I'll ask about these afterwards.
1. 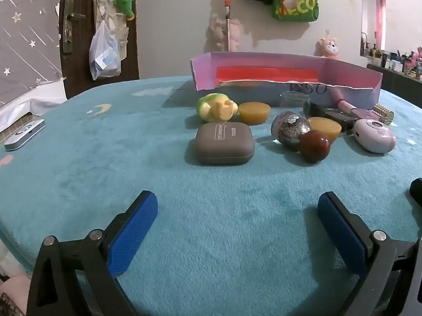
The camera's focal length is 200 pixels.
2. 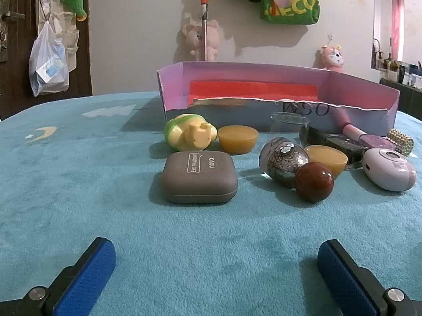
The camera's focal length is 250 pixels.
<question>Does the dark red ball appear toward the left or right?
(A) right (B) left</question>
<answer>A</answer>
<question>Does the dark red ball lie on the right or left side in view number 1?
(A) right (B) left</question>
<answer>A</answer>
